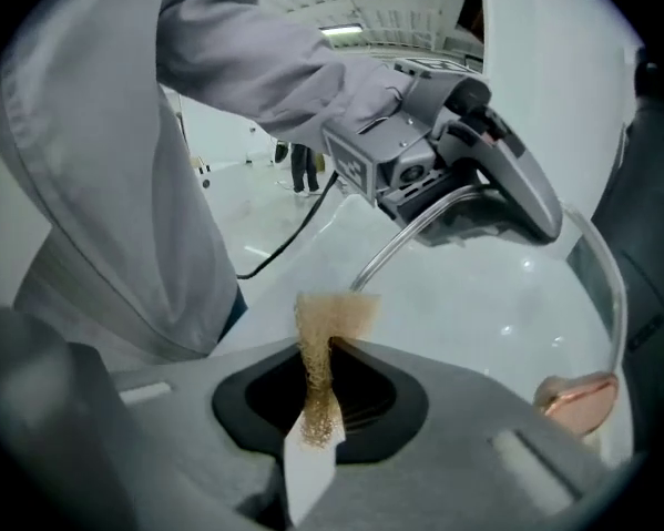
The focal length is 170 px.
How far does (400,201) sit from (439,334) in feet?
0.49

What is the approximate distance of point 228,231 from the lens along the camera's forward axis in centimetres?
172.0

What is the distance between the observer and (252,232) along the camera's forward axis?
173.1 centimetres

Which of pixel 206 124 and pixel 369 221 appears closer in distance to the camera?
pixel 369 221

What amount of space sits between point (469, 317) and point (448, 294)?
0.04 m

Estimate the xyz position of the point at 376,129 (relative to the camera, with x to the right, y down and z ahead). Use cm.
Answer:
(3.1, -9.0, 8.9)

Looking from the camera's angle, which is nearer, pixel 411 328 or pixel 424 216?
pixel 424 216

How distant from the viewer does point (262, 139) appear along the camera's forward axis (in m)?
2.52

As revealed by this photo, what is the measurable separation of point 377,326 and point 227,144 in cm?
371.6

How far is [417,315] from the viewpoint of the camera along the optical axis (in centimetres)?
18.0

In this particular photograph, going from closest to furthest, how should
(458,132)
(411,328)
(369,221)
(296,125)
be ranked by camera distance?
(458,132)
(296,125)
(411,328)
(369,221)

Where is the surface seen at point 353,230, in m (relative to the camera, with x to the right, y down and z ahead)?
(0.030, -0.050, 0.232)

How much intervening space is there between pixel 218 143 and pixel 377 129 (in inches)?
145.10

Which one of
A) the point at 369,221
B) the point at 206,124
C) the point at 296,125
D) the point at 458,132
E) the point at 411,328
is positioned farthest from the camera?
the point at 206,124

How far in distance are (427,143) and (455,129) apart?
28 millimetres

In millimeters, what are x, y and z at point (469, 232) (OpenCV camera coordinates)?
(109, -25, 111)

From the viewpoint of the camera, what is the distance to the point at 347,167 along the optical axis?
12.3 cm

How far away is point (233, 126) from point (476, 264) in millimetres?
3699

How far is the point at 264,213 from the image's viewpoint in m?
1.96

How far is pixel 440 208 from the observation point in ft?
0.35

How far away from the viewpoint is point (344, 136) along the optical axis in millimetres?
94

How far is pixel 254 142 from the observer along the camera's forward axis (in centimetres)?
251.3

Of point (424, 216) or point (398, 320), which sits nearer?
point (424, 216)
